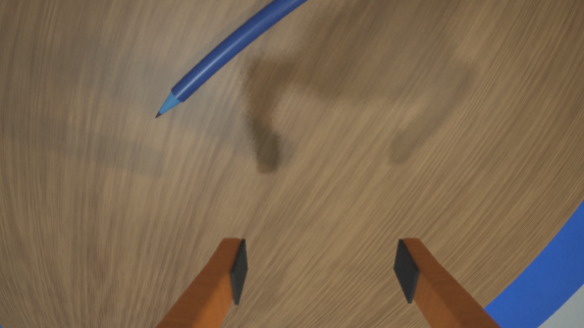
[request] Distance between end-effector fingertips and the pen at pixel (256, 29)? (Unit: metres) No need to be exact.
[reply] The distance separating the pen at pixel (256, 29) from the fingertips is 0.11 metres.
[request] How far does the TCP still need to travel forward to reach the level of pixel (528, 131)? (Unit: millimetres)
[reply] To be level with pixel (528, 131), the gripper must still advance 82 millimetres.
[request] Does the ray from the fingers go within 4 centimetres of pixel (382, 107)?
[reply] no
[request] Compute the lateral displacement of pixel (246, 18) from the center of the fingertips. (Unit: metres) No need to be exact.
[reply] Taken left-right from the claw, pixel (246, 18) is located 0.04 metres to the left.
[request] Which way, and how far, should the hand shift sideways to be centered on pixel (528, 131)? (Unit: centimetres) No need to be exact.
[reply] The side-to-side move that centers the gripper on pixel (528, 131) is 17 centimetres to the right.
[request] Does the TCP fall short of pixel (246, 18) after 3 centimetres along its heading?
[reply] yes
